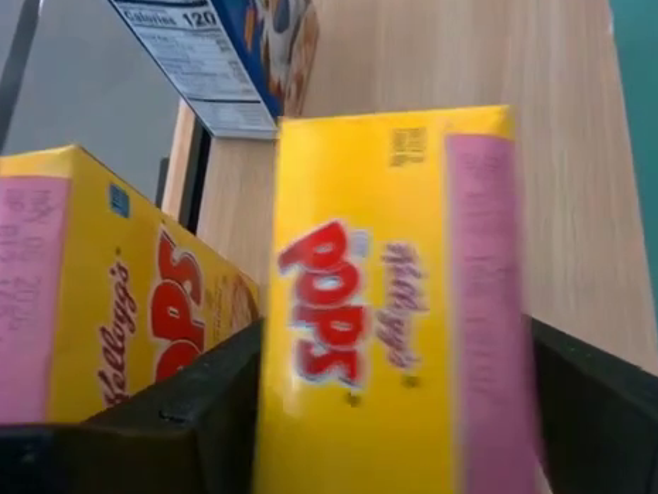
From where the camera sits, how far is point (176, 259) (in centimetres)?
12.6

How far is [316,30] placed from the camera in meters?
0.234

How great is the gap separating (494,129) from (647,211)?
0.205m

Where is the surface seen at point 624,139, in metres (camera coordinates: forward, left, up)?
(0.196, -0.132, 0.048)

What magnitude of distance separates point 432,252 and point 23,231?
72 mm

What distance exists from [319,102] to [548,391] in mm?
181

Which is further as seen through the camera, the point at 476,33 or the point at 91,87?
the point at 91,87

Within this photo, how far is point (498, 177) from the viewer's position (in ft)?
0.238

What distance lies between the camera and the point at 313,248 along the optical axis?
7.3cm

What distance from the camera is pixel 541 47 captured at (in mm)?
216

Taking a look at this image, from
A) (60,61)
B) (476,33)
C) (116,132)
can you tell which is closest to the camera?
(476,33)

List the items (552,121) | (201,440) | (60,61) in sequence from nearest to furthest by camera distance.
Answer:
(201,440), (552,121), (60,61)

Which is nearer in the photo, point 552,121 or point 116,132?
point 552,121

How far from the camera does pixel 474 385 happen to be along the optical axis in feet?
0.206

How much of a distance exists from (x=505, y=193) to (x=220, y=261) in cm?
10.8

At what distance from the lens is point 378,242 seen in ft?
0.231

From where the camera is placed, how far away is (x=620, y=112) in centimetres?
20.0

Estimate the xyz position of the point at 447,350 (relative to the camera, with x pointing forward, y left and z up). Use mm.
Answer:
(64, -17, -15)

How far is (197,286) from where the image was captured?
0.136 m

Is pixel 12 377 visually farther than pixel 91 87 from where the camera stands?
No

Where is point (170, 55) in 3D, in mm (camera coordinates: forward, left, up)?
(169, 57, 69)

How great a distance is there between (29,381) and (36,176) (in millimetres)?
37

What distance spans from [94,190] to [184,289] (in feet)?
0.134
